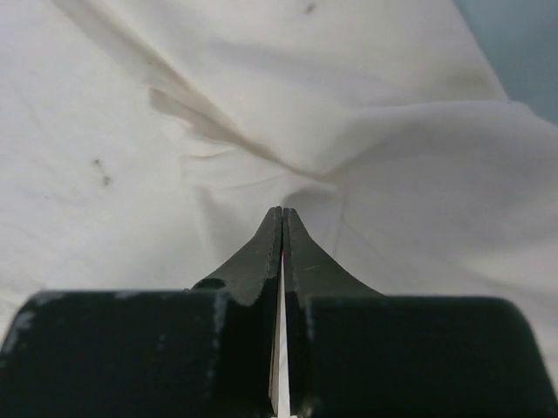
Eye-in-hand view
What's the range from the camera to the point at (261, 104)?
6 inches
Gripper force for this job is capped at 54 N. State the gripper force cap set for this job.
The gripper force is capped at 54 N.
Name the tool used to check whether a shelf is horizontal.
A spirit level.
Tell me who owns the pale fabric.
Can't tell from the photo.
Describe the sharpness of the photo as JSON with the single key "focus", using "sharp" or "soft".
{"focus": "soft"}
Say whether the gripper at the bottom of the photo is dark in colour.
Yes, the gripper is dark, almost black.
